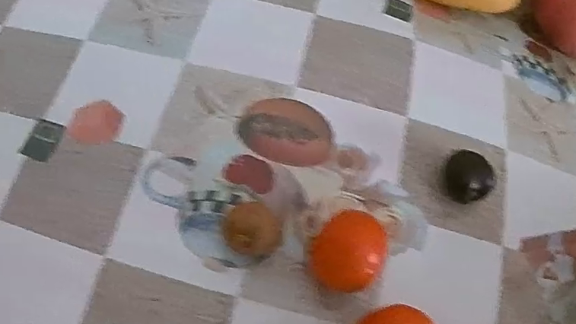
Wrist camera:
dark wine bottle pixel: no dark wine bottle visible
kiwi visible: YES
